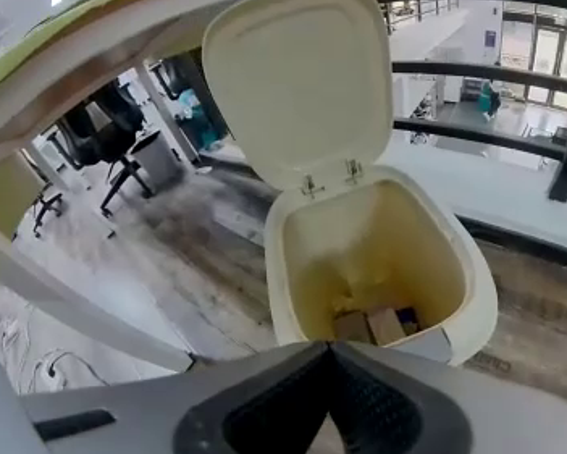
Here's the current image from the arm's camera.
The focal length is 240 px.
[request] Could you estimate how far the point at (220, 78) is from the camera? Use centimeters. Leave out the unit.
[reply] 21.4
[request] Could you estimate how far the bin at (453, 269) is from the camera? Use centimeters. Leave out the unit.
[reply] 21.7
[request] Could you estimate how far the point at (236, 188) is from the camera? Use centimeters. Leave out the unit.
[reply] 117.9
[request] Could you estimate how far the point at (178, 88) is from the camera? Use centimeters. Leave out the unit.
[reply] 152.6
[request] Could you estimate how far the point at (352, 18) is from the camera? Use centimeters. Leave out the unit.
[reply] 17.8
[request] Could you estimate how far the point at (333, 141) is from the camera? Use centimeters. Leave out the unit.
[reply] 29.0
